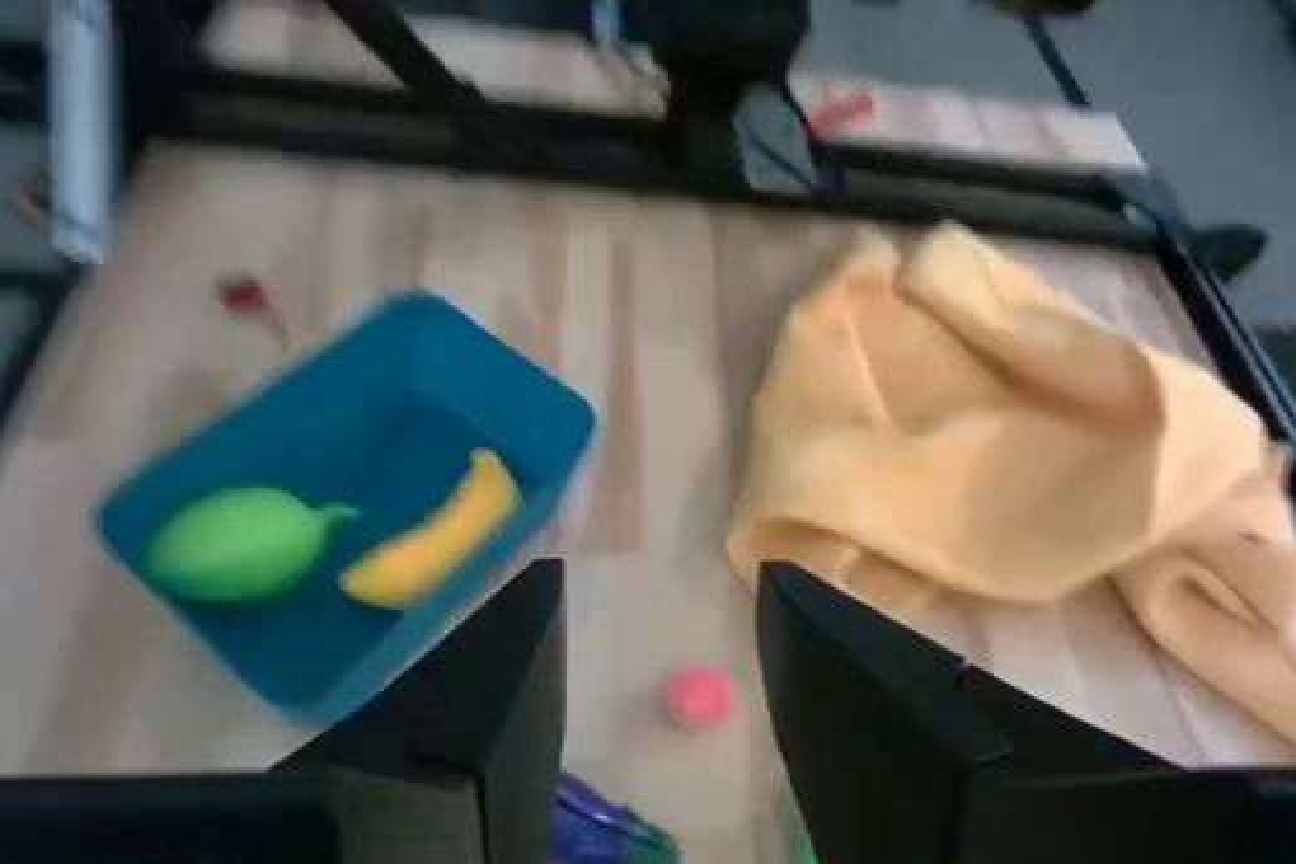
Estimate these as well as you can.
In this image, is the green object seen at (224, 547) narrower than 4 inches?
yep
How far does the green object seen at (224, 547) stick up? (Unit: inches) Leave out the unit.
1.9
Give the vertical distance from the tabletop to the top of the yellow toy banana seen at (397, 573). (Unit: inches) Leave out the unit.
1.2
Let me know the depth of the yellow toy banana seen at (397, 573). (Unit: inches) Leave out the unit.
14.3
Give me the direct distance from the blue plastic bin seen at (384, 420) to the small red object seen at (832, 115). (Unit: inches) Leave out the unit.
15.2
